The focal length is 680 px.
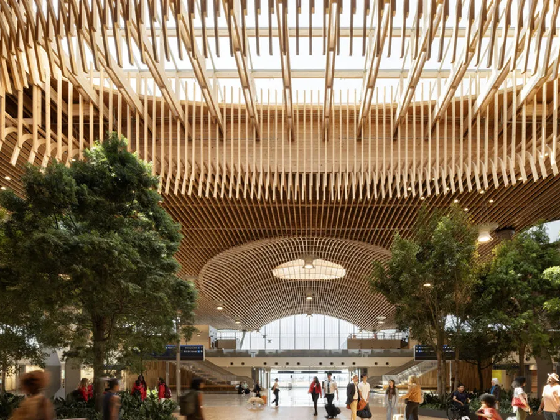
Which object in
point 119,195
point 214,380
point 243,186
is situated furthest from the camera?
point 214,380

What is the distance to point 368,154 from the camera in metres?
13.9

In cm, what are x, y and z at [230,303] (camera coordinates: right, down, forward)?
(-326, 622, 4539)

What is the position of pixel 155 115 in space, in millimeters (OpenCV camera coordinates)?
(-2389, -1824, 13290)

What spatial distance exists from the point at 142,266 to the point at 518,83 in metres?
8.36

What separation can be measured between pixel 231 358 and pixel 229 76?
3536cm

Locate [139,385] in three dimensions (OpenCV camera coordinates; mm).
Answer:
(-3564, 4445, 17482)

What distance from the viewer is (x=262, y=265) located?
33577 millimetres

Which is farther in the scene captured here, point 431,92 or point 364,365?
point 364,365

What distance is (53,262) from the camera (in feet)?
33.6

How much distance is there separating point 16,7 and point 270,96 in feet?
24.0

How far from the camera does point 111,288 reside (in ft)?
35.2

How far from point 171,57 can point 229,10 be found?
2419mm

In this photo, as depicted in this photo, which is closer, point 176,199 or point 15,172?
point 15,172

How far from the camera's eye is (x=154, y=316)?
11.8m

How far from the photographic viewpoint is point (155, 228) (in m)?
12.3

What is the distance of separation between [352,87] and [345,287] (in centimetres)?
3094

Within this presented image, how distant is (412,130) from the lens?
14036 millimetres

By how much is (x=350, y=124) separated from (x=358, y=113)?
0.95 feet

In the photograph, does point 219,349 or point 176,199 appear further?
point 219,349

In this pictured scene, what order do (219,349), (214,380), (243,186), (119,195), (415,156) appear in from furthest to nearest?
(219,349) → (214,380) → (243,186) → (415,156) → (119,195)

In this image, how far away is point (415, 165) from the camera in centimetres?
1374

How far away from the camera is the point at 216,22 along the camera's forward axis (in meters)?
8.28
